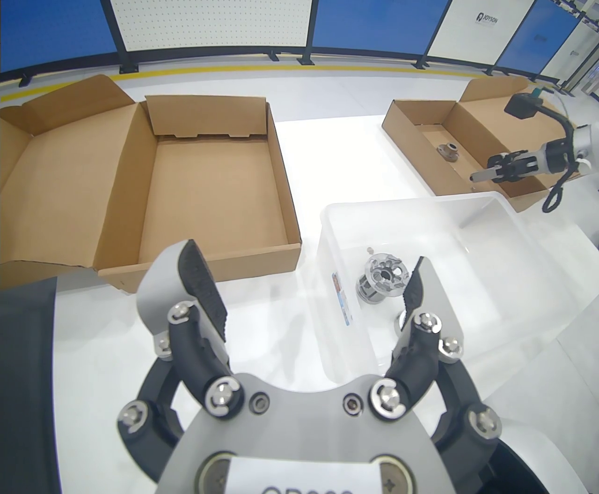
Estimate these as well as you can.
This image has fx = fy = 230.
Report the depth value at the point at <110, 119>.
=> 34.1 centimetres
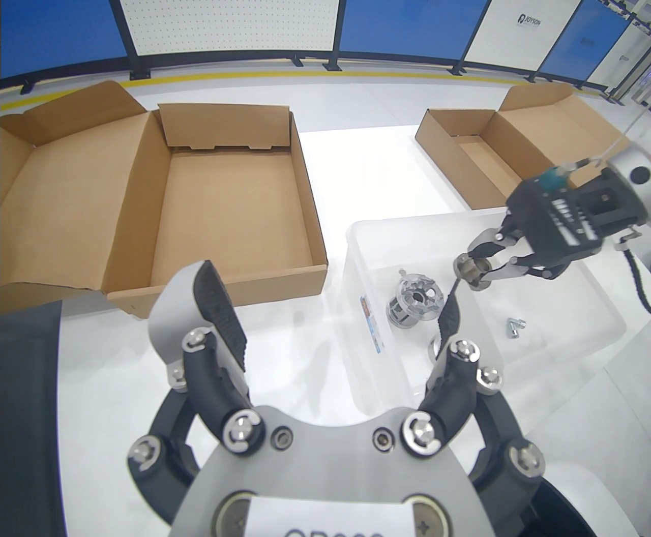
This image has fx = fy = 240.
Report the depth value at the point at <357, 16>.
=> 143.5 centimetres
